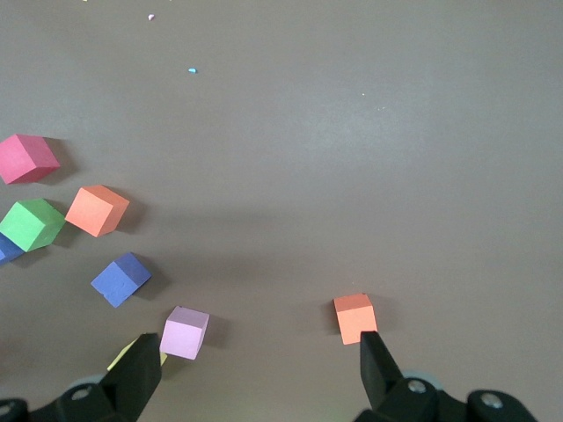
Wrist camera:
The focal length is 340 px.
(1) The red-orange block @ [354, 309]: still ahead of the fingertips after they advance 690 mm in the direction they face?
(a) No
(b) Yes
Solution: a
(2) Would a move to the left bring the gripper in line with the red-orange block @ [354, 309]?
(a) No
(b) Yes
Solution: a
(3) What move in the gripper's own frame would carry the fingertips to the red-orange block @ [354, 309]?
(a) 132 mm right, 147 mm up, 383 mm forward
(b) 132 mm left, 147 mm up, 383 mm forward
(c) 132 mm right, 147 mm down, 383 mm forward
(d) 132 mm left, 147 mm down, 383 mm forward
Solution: c
